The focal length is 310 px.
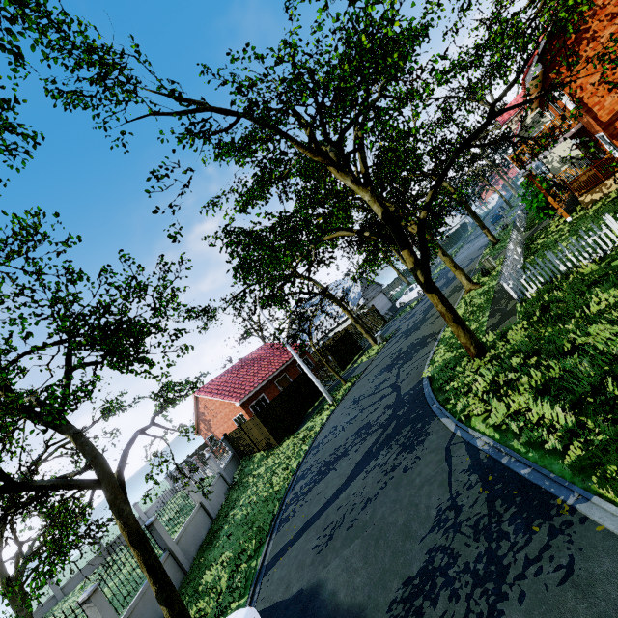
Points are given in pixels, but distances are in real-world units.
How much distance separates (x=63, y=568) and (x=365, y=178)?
53.5 ft

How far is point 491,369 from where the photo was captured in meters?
8.77

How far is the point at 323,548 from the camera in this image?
7.61m

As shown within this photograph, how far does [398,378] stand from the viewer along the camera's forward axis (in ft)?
49.5

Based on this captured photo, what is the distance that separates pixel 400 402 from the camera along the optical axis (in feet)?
40.2

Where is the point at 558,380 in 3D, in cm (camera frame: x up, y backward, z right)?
(-153, -657, 531)

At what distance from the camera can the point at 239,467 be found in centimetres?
2216

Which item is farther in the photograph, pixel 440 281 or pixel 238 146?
pixel 440 281

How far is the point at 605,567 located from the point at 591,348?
4.49m

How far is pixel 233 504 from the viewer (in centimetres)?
1599

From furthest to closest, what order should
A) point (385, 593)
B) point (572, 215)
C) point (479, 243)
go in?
point (479, 243), point (572, 215), point (385, 593)

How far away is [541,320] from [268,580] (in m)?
10.9

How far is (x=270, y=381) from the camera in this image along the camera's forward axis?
2872 centimetres

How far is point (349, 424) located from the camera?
14.3 meters

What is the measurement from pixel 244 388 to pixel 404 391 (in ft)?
57.3

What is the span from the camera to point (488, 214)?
7869cm

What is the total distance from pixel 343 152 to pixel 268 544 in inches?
496

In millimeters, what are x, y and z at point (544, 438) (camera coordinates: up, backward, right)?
(-2399, -5707, 4343)

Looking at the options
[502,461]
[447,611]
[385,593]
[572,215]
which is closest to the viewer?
[447,611]

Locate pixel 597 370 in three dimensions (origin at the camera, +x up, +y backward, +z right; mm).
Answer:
(-1184, -5969, 5568)

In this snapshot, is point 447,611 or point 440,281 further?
point 440,281

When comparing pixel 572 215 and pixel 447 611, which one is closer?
pixel 447 611

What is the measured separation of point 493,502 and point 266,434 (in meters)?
16.8
